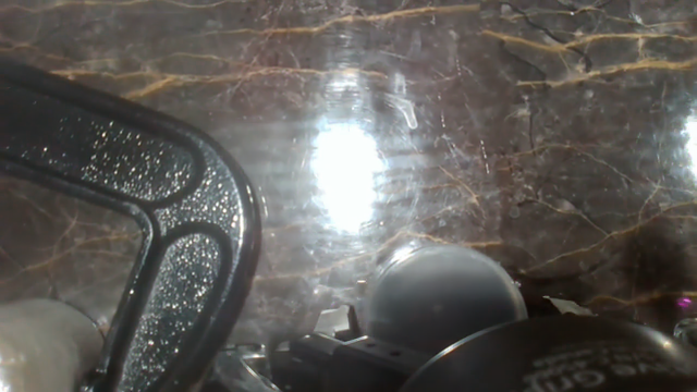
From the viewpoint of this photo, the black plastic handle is 20.2 cm away.
